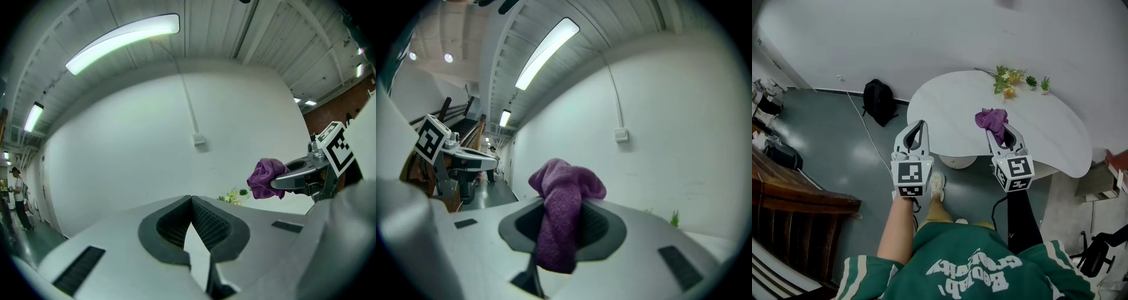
**Question:** Camera-to-pixel (x=124, y=126) range? Reply in plain English.
**Answer:** It's roughly 79.0 cm from the lens.

**Question:** i need the depth for pixel (x=206, y=72)
Reply in plain English.
**Answer:** About 90.2 cm.

**Question:** Work out how far pixel (x=183, y=154) is from the camera's viewpoint. Reply in plain English.
**Answer:** It's roughly 75.5 cm from the lens.

**Question:** Going by depth from the camera, is pixel (x=126, y=198) the nearer one relative to pixel (x=269, y=128)?
**Answer:** Yes.

